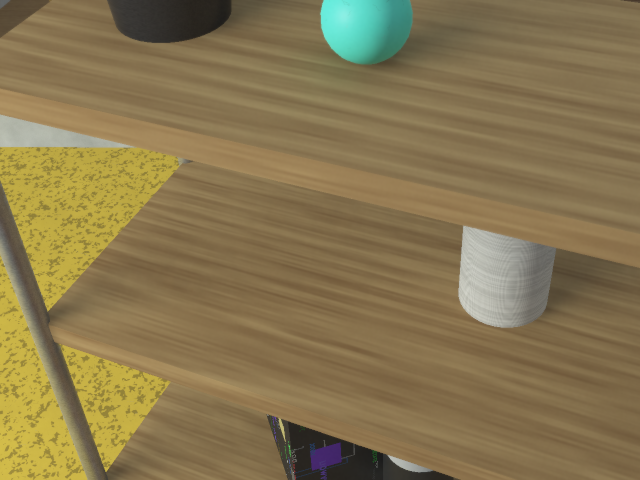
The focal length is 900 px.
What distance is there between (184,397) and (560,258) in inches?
11.92

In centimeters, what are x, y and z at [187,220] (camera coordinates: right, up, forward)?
(-8.5, 1.3, 57.8)

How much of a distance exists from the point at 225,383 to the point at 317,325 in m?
0.06

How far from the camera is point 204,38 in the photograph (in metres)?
0.42

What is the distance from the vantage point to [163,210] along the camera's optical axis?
0.59 meters

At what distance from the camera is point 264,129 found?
1.196ft

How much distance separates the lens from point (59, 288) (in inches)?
40.53

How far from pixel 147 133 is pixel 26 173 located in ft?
2.90

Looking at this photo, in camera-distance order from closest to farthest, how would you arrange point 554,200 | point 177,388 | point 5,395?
point 554,200 < point 177,388 < point 5,395

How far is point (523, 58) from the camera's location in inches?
15.57

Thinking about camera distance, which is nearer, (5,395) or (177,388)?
(177,388)

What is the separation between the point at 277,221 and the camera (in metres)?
0.57

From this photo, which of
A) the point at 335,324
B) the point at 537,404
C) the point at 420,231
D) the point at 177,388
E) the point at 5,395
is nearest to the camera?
the point at 537,404

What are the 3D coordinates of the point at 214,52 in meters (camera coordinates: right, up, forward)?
(-0.049, 0.086, 0.413)

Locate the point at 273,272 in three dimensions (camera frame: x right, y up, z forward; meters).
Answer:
(-0.028, -0.019, 0.537)

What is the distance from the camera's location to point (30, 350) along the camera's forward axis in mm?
960

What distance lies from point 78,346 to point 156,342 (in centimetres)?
5.0

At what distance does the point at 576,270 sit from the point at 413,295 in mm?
98

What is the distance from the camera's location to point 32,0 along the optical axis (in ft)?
11.93

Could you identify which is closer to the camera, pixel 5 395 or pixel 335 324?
pixel 335 324

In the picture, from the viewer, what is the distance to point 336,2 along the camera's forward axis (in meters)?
0.38

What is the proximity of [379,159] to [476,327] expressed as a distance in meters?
0.18
